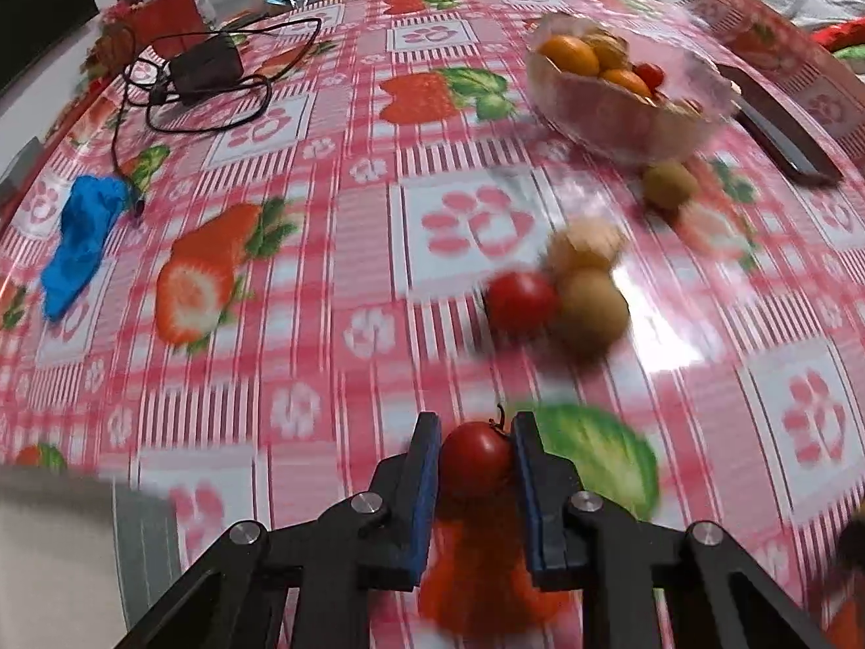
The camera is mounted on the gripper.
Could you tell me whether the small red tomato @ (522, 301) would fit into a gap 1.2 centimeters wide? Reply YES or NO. NO
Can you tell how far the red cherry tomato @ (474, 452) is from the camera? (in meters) Approximately 0.104 meters.
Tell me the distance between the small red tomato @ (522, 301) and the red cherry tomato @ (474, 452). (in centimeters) 5.3 centimeters
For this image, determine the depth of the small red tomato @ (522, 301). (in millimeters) Its depth is about 132 millimeters.
